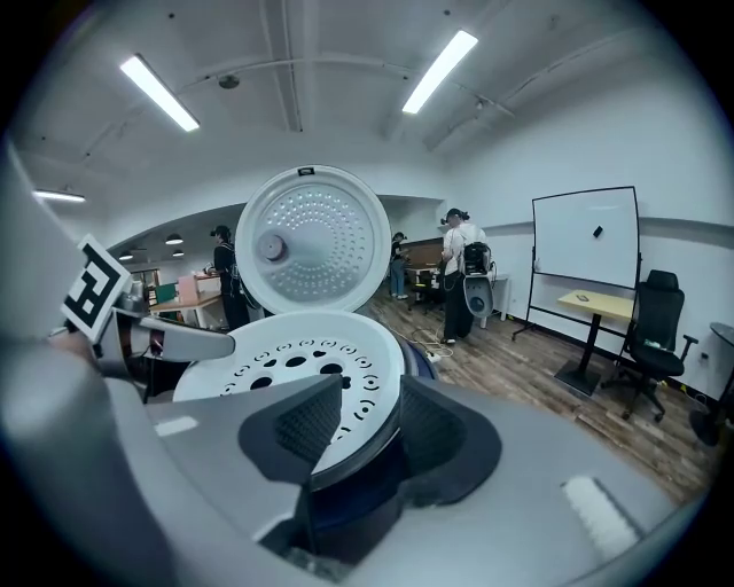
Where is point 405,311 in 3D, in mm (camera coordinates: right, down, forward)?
(635, 375, 3120)

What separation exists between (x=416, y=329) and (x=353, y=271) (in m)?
2.244

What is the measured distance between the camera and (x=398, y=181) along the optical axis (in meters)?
2.709

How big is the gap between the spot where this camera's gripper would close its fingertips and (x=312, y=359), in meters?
0.112

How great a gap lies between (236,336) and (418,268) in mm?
3918

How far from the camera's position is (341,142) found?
7.766 feet

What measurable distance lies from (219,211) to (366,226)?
3.510m

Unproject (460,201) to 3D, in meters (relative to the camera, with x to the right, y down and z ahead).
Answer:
(1.606, -1.606, 2.705)

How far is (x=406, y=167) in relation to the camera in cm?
268.5

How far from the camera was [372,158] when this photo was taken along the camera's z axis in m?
2.539

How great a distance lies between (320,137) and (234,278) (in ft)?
8.524

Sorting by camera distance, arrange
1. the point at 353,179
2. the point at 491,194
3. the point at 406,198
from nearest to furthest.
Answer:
the point at 353,179
the point at 491,194
the point at 406,198

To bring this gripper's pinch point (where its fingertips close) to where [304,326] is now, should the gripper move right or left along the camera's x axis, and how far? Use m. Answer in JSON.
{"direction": "left", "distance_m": 0.080}

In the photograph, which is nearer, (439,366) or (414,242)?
(439,366)

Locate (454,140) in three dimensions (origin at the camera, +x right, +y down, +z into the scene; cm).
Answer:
(142.5, -255.5, 222.1)

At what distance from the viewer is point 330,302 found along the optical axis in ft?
0.966

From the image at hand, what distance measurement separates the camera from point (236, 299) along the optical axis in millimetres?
2060

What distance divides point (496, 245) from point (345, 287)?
9.513ft

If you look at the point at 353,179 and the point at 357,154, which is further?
the point at 357,154

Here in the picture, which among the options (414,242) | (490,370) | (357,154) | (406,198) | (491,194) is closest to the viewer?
(490,370)

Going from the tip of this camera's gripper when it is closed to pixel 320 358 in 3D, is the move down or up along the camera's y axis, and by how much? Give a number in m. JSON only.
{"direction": "down", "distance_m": 0.027}

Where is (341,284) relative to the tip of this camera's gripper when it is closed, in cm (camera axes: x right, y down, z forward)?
(-4.4, -6.3, 18.9)

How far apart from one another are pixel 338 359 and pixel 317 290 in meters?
0.140

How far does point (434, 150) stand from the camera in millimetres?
2616

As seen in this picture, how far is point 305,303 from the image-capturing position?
28.9cm

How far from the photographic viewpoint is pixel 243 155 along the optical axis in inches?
79.98

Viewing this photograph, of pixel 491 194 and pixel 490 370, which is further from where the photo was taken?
pixel 491 194
